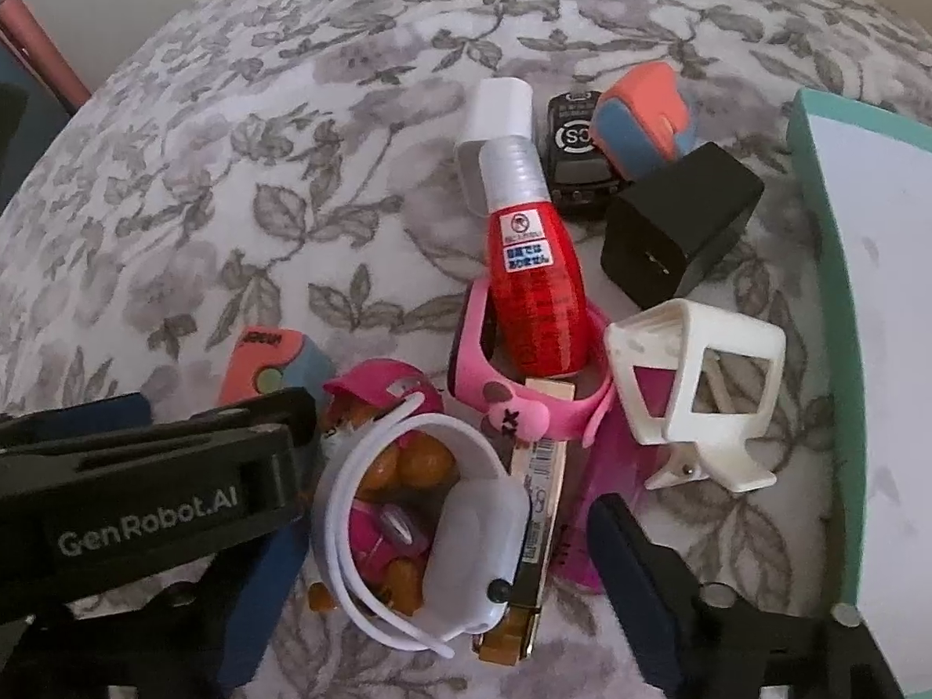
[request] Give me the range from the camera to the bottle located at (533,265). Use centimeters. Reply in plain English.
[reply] Along the camera's viewing axis, the bottle located at (533,265) is 13.4cm out.
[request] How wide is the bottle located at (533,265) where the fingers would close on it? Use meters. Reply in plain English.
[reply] To fit around the bottle located at (533,265), the fingers should spread 0.026m.
